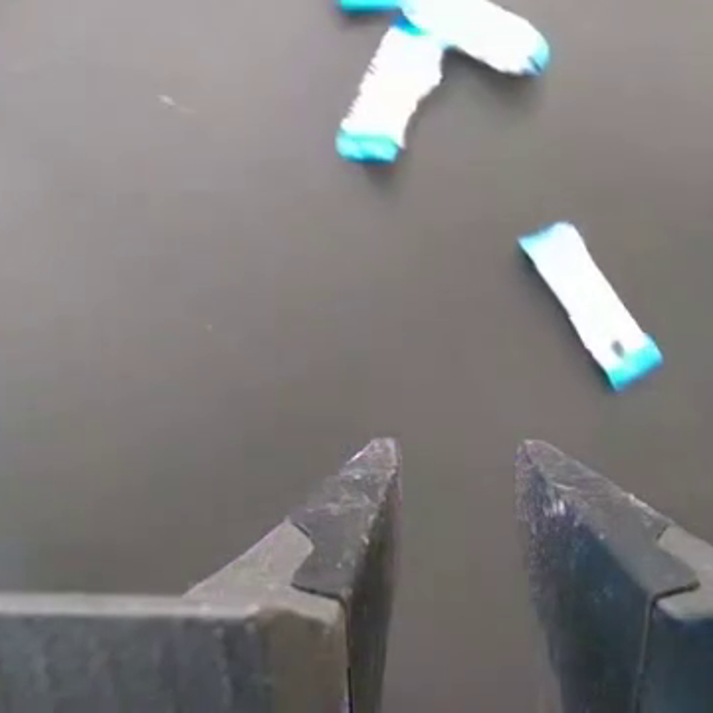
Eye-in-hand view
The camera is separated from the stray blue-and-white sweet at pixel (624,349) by 0.370 m.
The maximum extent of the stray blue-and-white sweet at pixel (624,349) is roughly 0.102 m.
